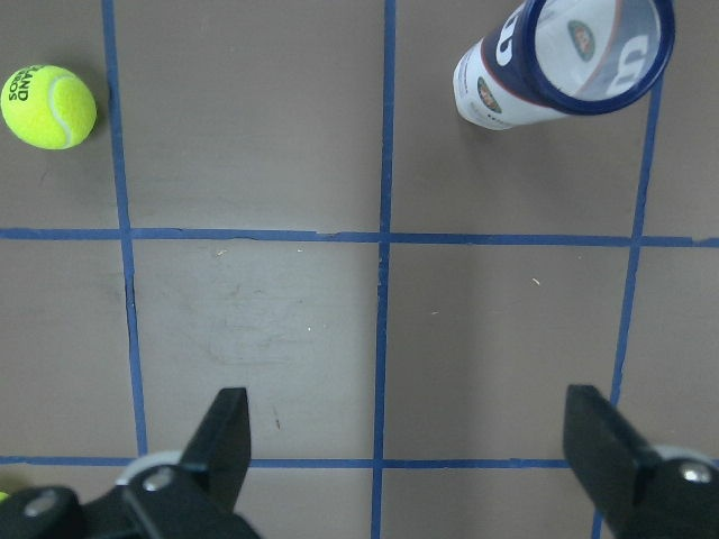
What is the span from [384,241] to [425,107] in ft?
0.415

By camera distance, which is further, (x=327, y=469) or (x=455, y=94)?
(x=327, y=469)

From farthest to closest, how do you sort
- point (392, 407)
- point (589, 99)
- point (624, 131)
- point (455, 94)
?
point (392, 407) → point (624, 131) → point (455, 94) → point (589, 99)

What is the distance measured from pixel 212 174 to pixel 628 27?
1.129 feet

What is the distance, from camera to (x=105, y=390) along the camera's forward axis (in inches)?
20.44

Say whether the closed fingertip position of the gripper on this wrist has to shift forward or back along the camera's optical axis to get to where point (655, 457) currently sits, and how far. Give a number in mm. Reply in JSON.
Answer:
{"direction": "back", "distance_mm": 51}

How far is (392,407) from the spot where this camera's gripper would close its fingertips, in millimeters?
386

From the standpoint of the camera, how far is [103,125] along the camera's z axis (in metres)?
0.464

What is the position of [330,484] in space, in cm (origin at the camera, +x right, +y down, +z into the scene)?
(-4.0, 22.7, 54.9)

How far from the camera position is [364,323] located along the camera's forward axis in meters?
0.511

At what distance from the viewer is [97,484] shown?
1.779ft

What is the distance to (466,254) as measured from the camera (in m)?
0.498

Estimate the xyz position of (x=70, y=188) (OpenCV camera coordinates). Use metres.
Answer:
(-0.271, -0.072, 0.475)

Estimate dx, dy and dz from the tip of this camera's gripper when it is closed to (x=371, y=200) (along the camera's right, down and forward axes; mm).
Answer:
(-9, -101, 325)

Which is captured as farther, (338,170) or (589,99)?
(338,170)

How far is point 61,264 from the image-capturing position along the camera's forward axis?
0.490 metres

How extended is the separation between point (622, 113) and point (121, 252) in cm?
47.7

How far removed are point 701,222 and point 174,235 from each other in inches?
19.55

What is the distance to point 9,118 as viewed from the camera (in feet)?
1.325

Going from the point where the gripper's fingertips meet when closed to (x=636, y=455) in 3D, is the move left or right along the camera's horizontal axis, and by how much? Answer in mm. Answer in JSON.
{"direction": "right", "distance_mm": 44}

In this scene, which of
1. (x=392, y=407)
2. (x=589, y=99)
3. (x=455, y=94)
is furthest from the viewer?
(x=392, y=407)

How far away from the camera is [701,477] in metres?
0.095

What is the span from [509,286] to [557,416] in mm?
149

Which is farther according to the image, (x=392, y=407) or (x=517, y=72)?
(x=392, y=407)

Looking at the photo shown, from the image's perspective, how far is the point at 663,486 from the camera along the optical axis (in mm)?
96

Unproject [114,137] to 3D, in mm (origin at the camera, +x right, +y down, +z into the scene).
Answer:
(-227, -116, 466)

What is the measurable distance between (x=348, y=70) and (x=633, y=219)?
0.977 feet
